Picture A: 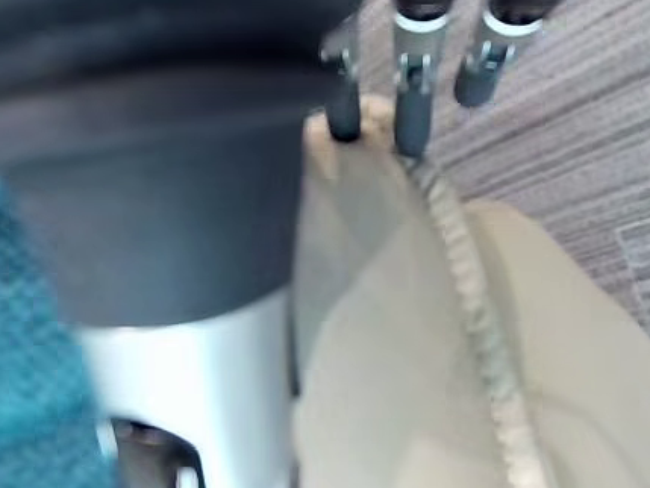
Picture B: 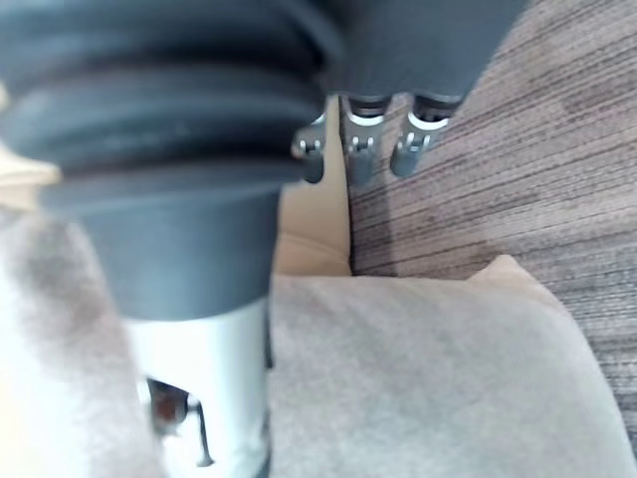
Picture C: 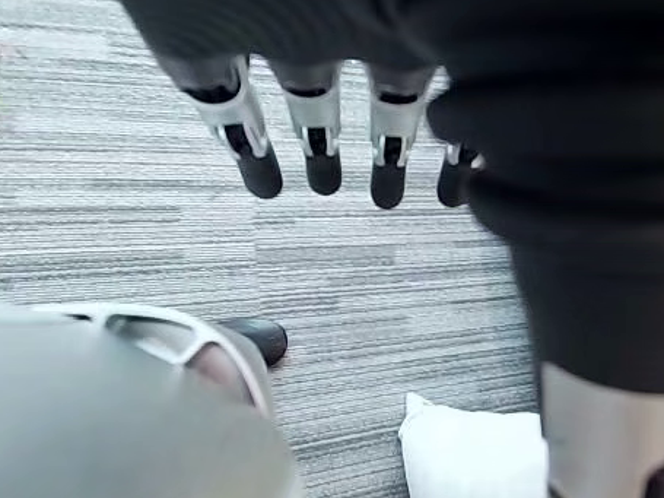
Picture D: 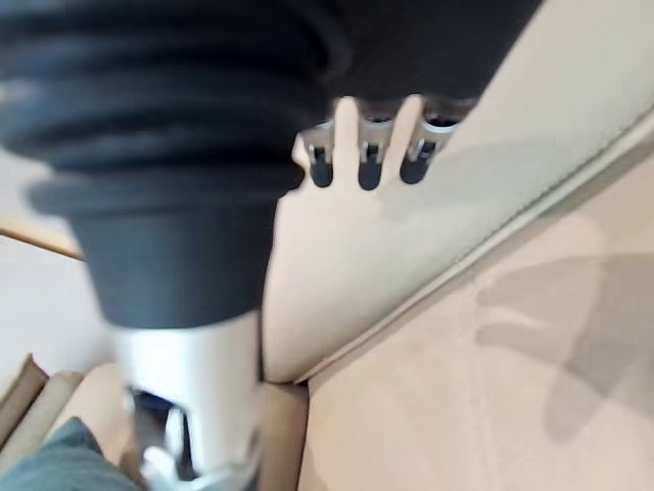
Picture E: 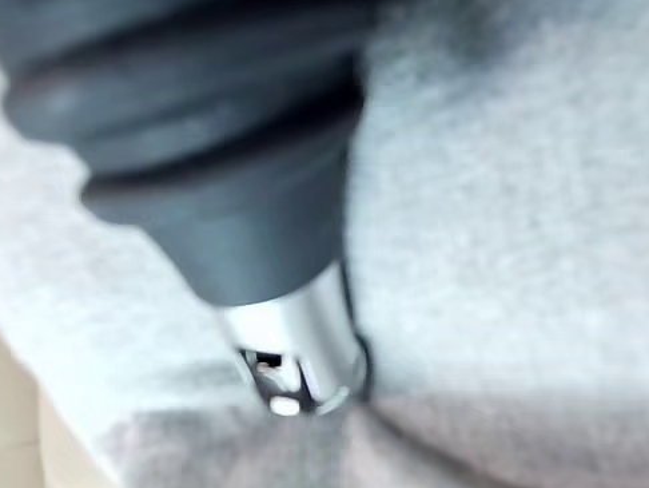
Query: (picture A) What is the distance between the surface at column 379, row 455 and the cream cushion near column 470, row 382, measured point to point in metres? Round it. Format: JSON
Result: {"answer_m": 0.03}
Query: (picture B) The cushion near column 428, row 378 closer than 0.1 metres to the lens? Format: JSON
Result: {"answer": false}
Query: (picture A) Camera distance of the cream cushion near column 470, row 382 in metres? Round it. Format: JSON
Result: {"answer_m": 0.11}
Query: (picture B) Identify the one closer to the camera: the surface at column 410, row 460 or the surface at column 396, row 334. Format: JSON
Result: {"answer": "surface at column 410, row 460"}
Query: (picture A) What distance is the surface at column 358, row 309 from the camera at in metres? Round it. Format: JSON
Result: {"answer_m": 0.11}
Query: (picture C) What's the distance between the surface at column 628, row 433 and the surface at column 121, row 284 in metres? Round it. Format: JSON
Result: {"answer_m": 0.58}
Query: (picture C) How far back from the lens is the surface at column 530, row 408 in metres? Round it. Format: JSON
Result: {"answer_m": 0.61}
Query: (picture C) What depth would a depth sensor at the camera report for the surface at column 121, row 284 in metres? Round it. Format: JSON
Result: {"answer_m": 0.56}
